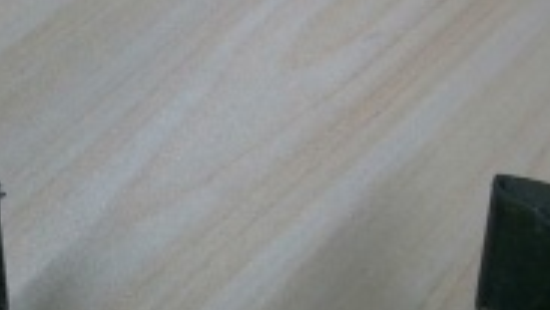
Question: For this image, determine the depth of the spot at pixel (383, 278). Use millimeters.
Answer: 120 millimeters

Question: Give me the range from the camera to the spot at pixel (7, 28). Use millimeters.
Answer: 132 millimeters

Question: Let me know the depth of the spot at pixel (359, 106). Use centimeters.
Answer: 13.5 centimeters

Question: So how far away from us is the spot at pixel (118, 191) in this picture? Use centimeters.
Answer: 12.0 centimeters

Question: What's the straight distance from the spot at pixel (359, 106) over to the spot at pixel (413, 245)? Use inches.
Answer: 1.2 inches

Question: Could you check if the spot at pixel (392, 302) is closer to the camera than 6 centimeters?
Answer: No

